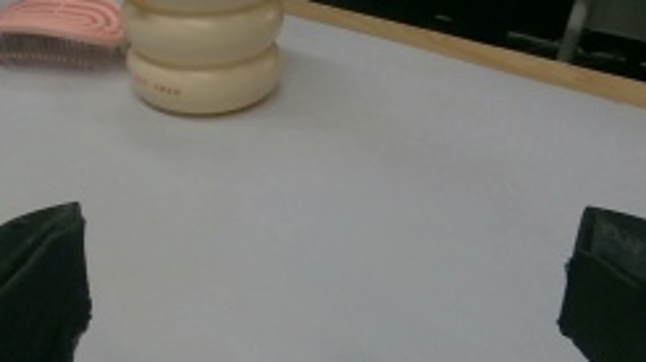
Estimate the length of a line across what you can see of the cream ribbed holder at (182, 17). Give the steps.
Real size ≈ 9.5 cm
Edges: (122, 17), (282, 17)
Size in pixels = 282 - 122 = 160 px
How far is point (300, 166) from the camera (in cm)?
31.6
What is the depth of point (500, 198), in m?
0.292
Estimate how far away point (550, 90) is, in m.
0.395
